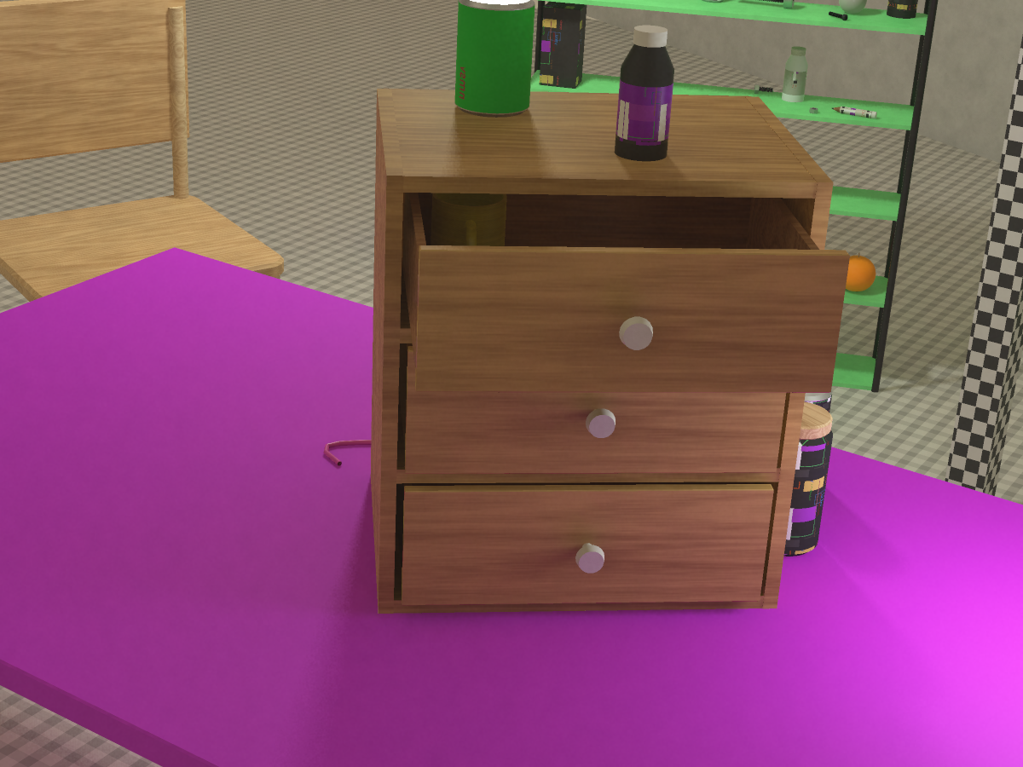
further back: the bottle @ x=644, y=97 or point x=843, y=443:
point x=843, y=443
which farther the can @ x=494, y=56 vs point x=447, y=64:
point x=447, y=64
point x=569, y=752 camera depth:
1.48 metres
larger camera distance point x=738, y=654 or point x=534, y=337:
point x=738, y=654
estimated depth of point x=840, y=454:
2.03 metres
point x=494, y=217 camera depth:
1.58 metres
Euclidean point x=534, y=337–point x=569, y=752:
0.37 metres
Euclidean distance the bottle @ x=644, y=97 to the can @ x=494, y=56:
0.18 metres
